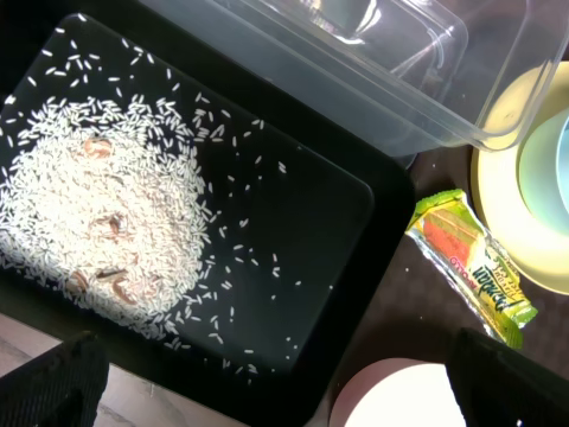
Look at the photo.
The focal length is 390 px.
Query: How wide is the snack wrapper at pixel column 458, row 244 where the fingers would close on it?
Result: 49 mm
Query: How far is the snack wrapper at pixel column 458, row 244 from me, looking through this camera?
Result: 295 mm
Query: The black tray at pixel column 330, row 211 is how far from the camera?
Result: 281 mm
